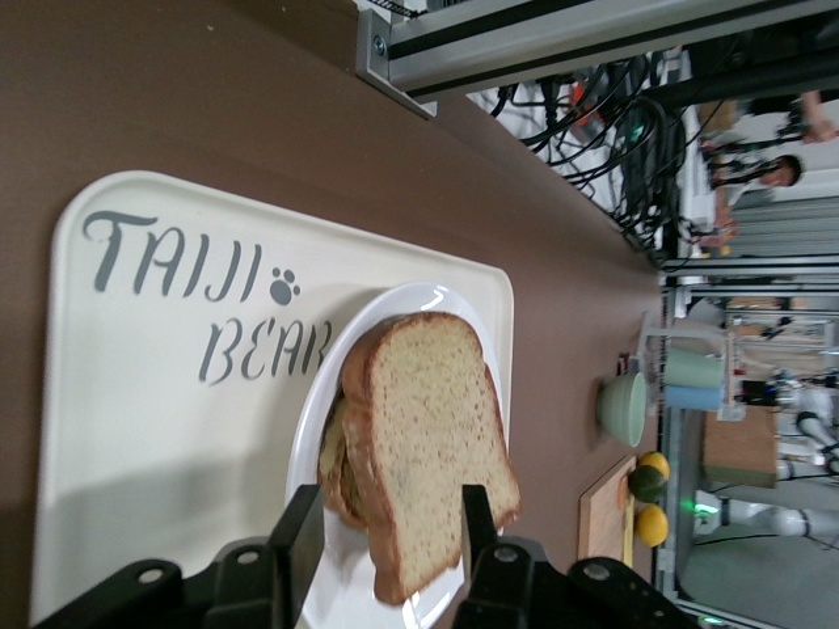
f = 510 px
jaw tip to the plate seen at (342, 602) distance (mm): 182
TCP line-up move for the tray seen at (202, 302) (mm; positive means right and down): [-87, -65]
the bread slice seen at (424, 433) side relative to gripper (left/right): right
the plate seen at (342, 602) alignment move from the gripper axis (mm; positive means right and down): [-39, 120]
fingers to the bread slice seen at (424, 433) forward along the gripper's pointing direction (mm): 109
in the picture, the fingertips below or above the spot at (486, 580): above
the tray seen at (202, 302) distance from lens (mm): 223
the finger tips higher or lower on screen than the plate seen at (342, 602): higher
